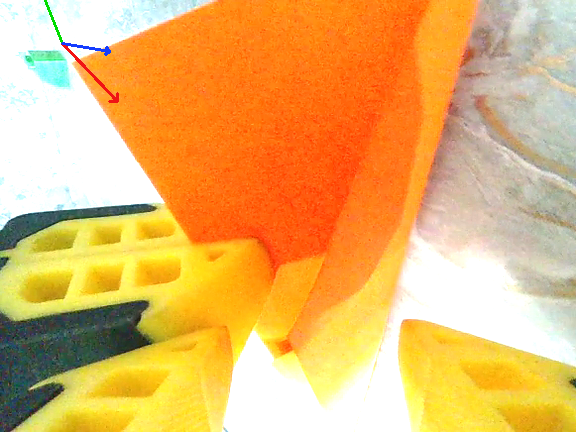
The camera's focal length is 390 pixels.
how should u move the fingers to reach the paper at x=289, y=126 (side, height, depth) 0.6cm to the left, 4.8cm up, 2.0cm forward.
